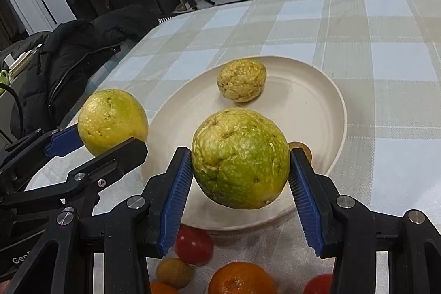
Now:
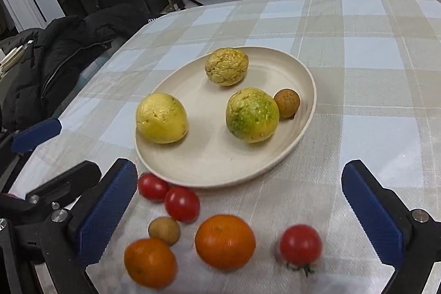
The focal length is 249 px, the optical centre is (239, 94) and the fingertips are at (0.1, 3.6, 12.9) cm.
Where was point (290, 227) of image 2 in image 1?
[315, 277]
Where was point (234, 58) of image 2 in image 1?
[250, 72]
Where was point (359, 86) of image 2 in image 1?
[391, 102]
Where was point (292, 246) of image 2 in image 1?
out of view
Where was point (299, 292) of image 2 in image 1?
out of view
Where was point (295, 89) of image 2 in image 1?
[321, 107]
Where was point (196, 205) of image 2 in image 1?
[209, 246]
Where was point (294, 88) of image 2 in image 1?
[319, 106]
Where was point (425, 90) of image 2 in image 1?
out of view
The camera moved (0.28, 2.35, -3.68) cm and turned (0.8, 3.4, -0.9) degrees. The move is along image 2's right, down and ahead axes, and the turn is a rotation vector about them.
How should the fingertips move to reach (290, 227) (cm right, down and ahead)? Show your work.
Same point in image 1: (315, 277)
Lens distortion: too large to triangulate
Depth by eye ≈ 15.9 cm
Right of the camera ≈ 3.7 cm
Down from the camera ≈ 9.6 cm
From the fingertips = (right, down, depth) − fingertips = (3.7, 9.6, 15.9) − (0.1, 3.6, 12.9) = (3.6, 6.0, 3.0) cm
Between the fingers? no
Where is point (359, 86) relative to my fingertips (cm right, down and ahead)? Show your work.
Same point in image 1: (391, 102)
Lens distortion: too large to triangulate
Depth by eye ≈ 27.2 cm
Right of the camera ≈ 14.3 cm
Down from the camera ≈ -1.0 cm
From the fingertips = (right, down, depth) − fingertips = (14.3, -1.0, 27.2) − (0.1, 3.6, 12.9) = (14.2, -4.6, 14.3) cm
Between the fingers? no
